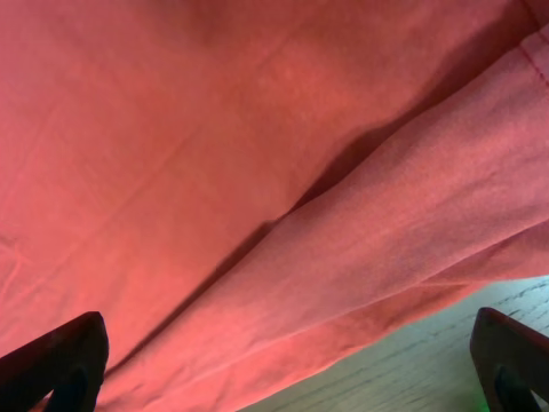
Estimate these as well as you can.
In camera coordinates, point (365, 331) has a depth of 21 cm.
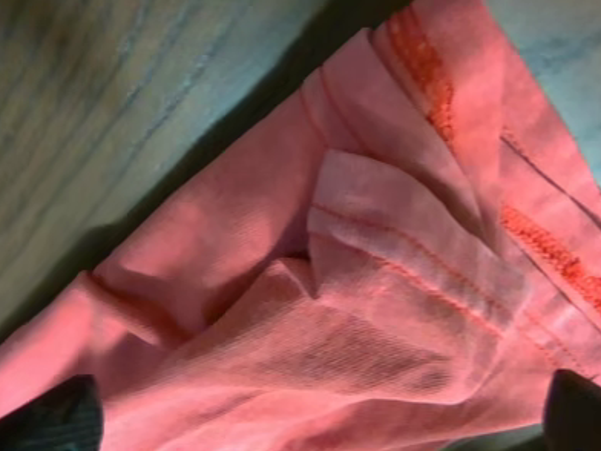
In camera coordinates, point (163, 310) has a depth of 14 cm.
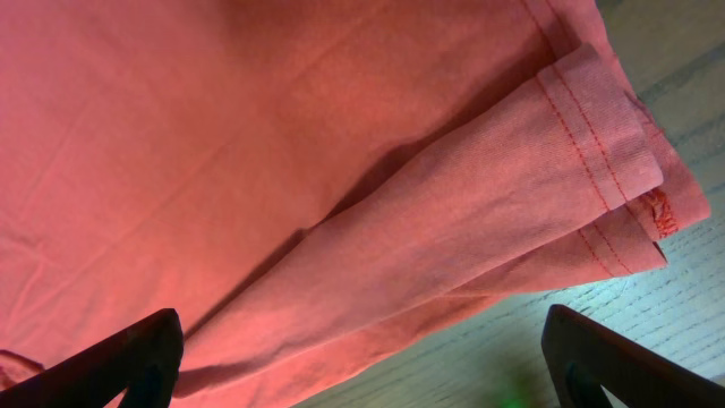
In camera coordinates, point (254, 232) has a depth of 21 cm.
